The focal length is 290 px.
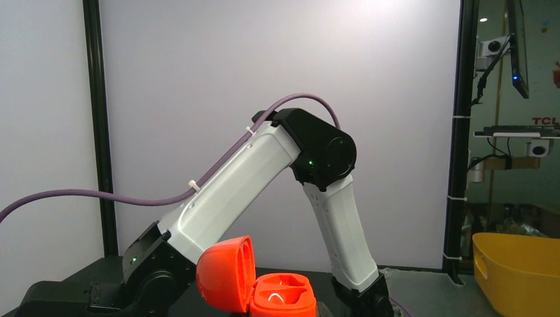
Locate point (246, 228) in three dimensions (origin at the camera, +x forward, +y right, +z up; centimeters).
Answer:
(86.2, -10.7, -20.4)

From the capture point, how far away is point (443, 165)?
75.1cm

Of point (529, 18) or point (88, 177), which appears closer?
point (88, 177)

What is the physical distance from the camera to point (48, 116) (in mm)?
725

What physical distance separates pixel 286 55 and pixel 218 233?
0.596 m

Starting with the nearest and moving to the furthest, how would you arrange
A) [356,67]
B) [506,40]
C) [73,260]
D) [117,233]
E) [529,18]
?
[506,40] < [356,67] < [73,260] < [117,233] < [529,18]

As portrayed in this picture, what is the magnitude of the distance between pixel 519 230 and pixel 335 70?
298.6cm

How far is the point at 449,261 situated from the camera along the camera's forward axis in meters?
0.745

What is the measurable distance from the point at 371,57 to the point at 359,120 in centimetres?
16.5

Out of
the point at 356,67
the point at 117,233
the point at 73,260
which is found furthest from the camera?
the point at 117,233

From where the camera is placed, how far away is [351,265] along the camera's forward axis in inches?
17.47

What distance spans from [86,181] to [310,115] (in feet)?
2.648

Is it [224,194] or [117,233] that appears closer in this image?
[224,194]

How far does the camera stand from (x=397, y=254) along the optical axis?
2.636 feet

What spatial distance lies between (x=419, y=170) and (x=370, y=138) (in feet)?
0.506

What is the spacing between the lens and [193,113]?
2.766 feet

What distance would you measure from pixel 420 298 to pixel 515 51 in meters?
0.540

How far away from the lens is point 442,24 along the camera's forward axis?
2.297ft

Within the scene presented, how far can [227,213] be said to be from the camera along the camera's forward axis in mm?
320

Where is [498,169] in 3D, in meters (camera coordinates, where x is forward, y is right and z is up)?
(0.716, 0.546, -0.022)

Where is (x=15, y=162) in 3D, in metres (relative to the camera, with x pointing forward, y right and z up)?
(0.650, -0.611, -0.003)

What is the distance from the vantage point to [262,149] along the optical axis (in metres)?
0.334

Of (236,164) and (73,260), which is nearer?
(236,164)
